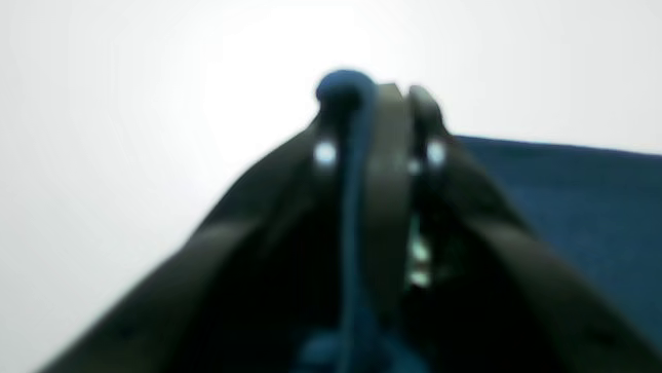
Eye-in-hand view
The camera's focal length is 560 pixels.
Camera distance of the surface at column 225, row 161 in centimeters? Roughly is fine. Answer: 12
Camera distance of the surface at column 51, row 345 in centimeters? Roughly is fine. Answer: 12
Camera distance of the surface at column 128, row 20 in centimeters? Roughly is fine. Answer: 13
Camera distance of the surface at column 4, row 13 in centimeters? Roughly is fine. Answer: 13
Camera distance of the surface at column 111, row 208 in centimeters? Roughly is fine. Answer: 12
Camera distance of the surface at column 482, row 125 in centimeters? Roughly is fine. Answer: 13
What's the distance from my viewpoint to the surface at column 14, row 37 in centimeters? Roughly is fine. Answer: 13
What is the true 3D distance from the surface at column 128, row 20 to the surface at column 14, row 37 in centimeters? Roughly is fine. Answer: 3
